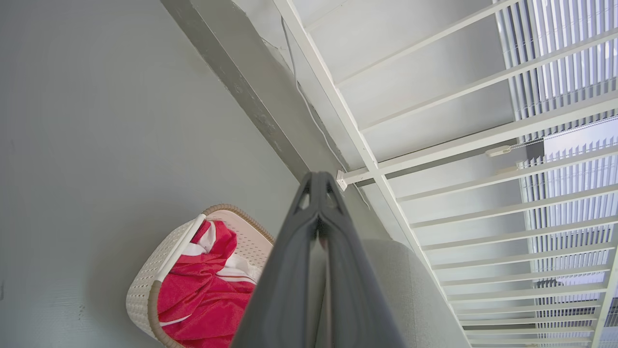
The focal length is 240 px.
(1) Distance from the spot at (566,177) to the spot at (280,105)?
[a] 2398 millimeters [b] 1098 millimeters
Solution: [b] 1098 millimeters
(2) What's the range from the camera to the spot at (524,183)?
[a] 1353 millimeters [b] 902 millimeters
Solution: [b] 902 millimeters
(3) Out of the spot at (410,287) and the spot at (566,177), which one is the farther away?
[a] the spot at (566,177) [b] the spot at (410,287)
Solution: [a] the spot at (566,177)
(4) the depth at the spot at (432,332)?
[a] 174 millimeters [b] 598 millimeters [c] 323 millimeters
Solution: [b] 598 millimeters
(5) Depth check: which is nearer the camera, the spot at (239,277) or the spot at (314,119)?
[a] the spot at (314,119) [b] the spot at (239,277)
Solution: [b] the spot at (239,277)
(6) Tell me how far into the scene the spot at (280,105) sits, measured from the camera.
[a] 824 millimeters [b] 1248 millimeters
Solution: [a] 824 millimeters
